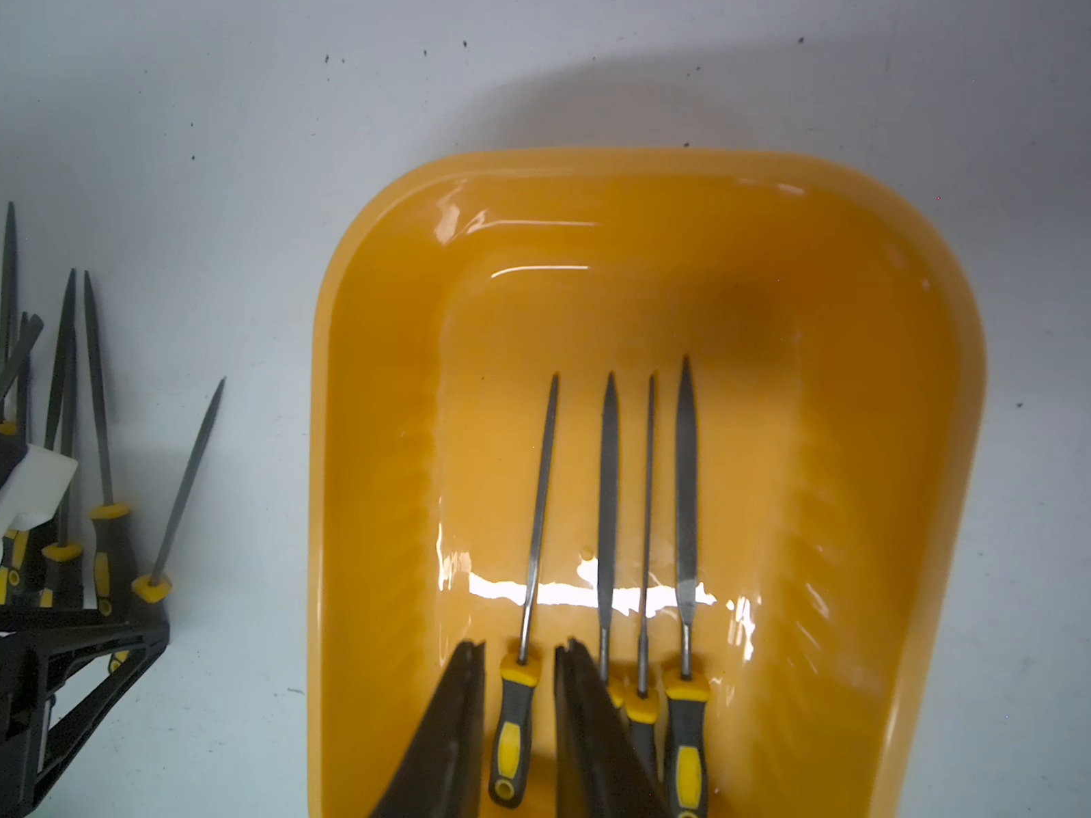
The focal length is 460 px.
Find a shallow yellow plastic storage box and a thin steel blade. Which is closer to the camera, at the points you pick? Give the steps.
Shallow yellow plastic storage box: at (518, 266), depth ~ 18.2 cm
Thin steel blade: at (208, 420), depth ~ 23.1 cm
Comparison: 18.2 < 23.1
Closer: shallow yellow plastic storage box
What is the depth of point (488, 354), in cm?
19.0
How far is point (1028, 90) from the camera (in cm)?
14.2
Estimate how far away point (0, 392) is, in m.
0.241
